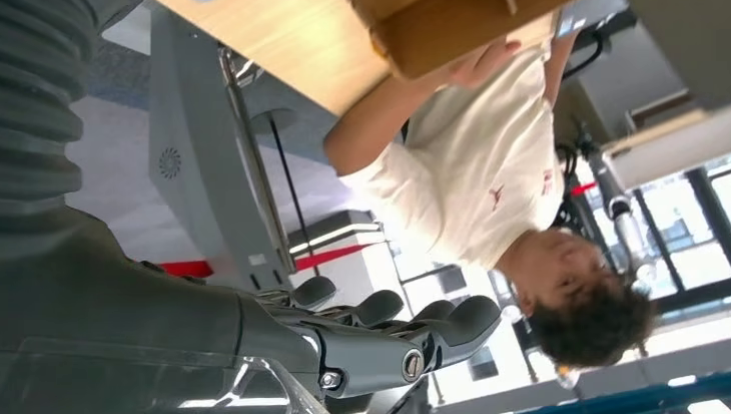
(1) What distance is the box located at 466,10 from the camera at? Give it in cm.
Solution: 33.7 cm
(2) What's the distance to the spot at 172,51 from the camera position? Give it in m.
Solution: 1.284 m
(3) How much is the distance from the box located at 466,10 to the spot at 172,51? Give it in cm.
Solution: 119.1 cm
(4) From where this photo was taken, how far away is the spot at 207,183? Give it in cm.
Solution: 119.9 cm
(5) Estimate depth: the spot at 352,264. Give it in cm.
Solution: 539.7 cm
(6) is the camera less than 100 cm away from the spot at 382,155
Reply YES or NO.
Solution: YES
